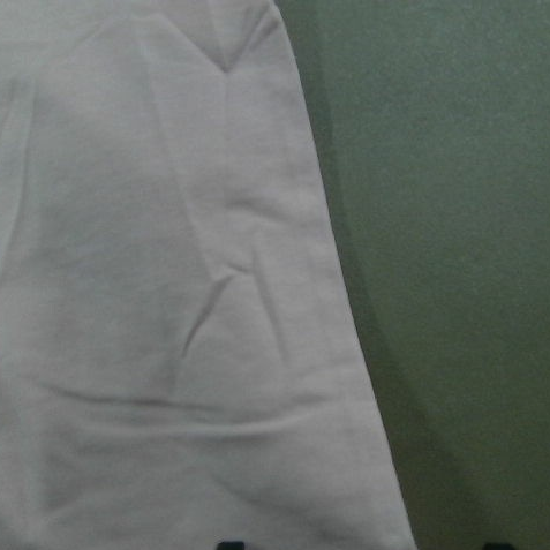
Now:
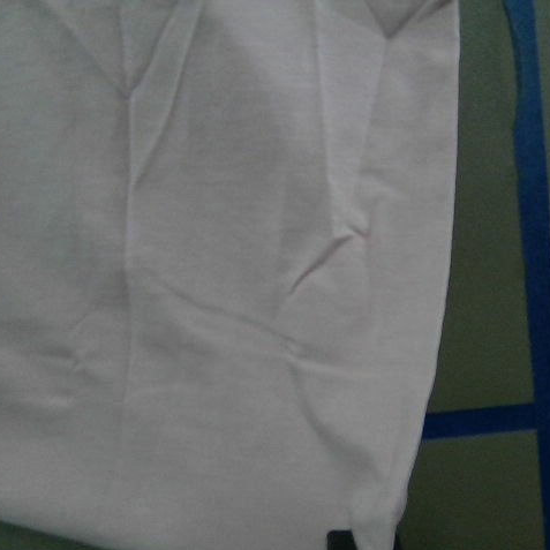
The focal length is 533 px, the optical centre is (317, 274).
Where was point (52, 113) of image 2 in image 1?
out of view
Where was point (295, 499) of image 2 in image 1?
out of view
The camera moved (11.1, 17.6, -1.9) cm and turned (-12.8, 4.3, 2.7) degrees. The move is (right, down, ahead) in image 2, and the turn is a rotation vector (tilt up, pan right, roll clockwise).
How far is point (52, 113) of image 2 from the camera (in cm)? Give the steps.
In image 1: out of view, so can't triangulate
Depth ≈ 18.5 cm
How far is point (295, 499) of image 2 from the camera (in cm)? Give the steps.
In image 1: out of view, so can't triangulate
Depth ≈ 18.5 cm
